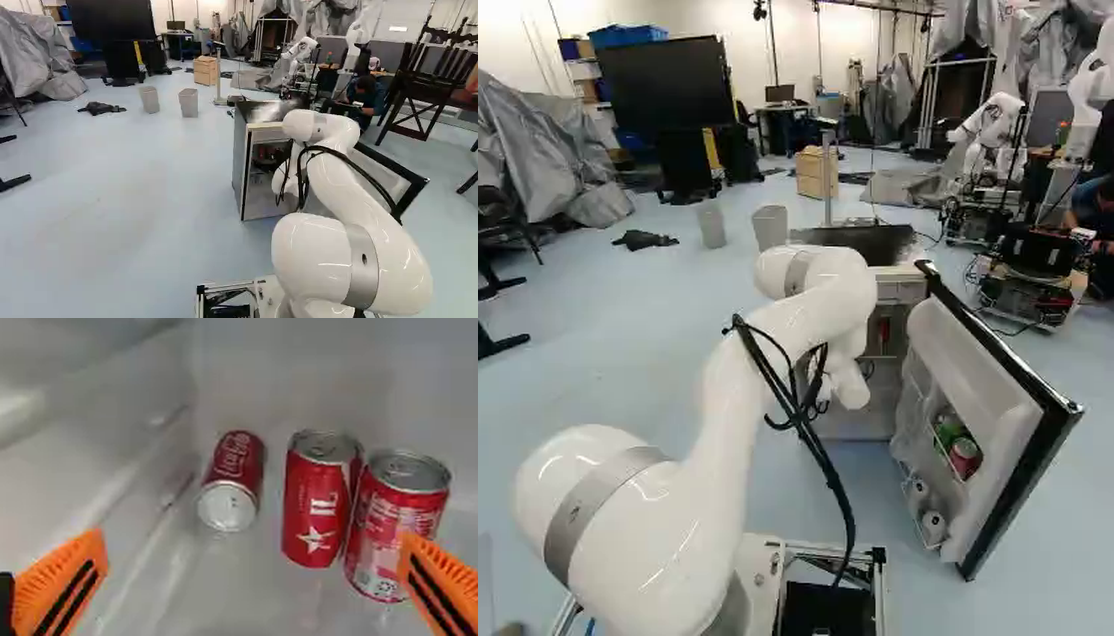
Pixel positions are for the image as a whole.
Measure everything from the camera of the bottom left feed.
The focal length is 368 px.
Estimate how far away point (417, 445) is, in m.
0.388
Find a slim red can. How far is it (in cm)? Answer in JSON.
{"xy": [320, 496], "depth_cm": 26.2}
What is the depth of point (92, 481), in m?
0.235
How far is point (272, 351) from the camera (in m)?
0.377
